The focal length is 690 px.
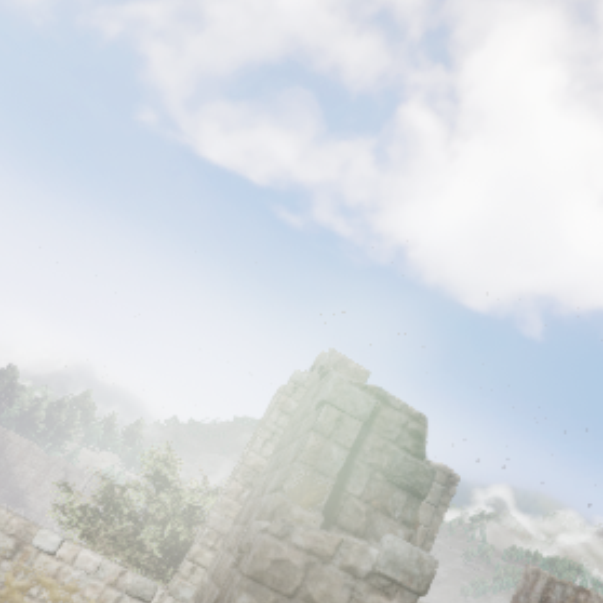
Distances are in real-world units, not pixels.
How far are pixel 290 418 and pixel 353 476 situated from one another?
4.89 m

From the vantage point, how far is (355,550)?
17.7 ft

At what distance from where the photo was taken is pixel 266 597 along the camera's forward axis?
17.1 ft

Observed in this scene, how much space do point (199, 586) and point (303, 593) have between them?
342 inches

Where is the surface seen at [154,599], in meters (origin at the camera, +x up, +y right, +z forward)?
(-7.64, -3.43, 18.46)

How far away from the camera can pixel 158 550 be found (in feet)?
87.6

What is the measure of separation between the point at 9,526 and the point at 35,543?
2.47 feet

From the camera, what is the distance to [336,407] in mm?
10256

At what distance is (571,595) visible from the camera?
27.4 metres

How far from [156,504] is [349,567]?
2566 cm

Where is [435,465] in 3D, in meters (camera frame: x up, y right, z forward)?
(-4.98, 4.12, 19.96)

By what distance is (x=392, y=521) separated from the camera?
10035mm

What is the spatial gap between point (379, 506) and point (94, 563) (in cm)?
1098

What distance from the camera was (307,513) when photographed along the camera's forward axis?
30.7ft

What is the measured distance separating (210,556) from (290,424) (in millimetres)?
2907

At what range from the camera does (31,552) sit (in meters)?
18.4

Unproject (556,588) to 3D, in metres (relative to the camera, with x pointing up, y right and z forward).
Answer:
(-12.53, 11.09, 28.07)
